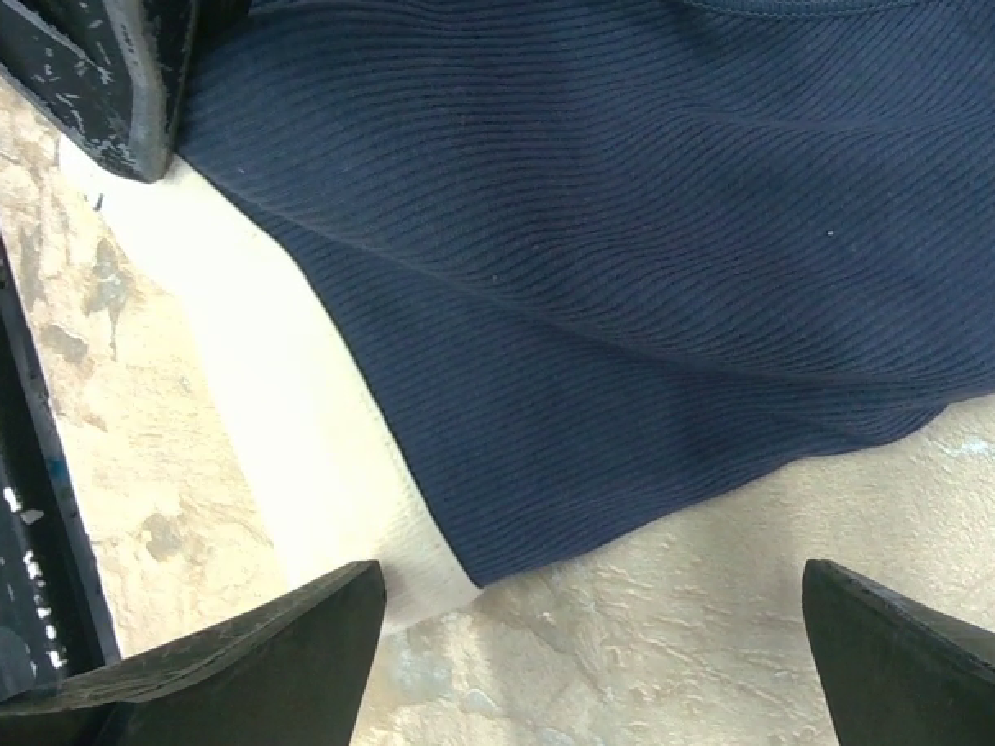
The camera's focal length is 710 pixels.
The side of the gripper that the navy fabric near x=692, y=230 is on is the right.
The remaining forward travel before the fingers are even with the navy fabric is 42 millimetres.
